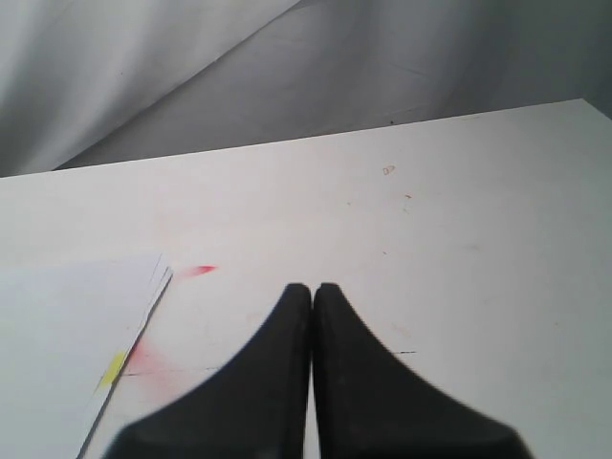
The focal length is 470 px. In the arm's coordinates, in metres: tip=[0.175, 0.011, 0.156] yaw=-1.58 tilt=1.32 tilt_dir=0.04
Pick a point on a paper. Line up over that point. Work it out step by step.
Paper: pixel (66, 324)
Where the gripper would land: below the image
Offset right in the image ≈ -0.241 m
Offset up in the image ≈ 0.205 m
Image right, in the arm's axes = (cos(yaw), sin(yaw)) = (cos(-1.58), sin(-1.58)) = (-0.009, -1.000)
Image up, in the arm's axes = (-sin(yaw), cos(yaw)) = (1.000, -0.009)
Move = offset right × image right + offset up × image up = -0.241 × (-0.009, -1.000) + 0.205 × (1.000, -0.009) = (0.207, 0.239) m
Target = tip + move = (0.175, 0.011) + (0.207, 0.239) = (0.382, 0.250) m
Length of the move = √(0.207² + 0.239²) = 0.316 m
Lined up before moving (within 0.02 m)? 0.316 ≥ 0.02, so no
